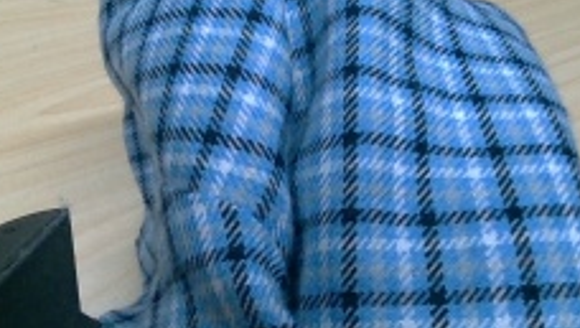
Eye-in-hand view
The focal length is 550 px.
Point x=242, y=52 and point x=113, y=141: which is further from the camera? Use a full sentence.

Given point x=242, y=52 and point x=113, y=141, the farther one from the lens is point x=113, y=141.

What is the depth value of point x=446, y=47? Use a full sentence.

In this image, the depth of point x=446, y=47 is roughly 9.1 cm.

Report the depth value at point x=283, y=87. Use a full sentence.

The estimated depth of point x=283, y=87 from the camera is 8.5 cm.

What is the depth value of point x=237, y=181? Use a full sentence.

The distance between the lens and point x=237, y=181 is 7.6 cm.

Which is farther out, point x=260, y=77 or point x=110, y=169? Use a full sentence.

Looking at point x=260, y=77 and point x=110, y=169, the one further back is point x=110, y=169.

